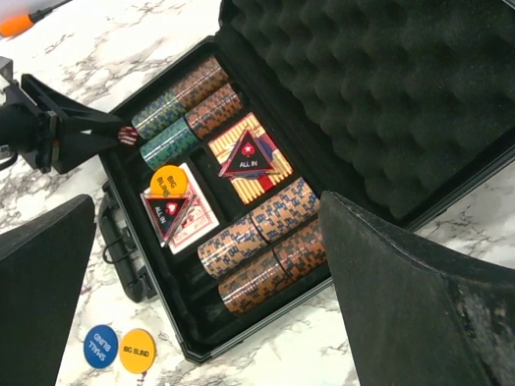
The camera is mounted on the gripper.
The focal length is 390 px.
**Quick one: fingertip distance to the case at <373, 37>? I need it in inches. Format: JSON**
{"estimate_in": 8.9}

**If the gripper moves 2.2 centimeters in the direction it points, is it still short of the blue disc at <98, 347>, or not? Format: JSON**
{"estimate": true}

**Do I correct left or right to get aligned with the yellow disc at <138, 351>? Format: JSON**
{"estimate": "left"}

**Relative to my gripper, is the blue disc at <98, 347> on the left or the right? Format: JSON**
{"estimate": "left"}

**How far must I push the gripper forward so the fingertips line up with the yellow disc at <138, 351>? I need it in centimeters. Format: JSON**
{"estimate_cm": 3.1}

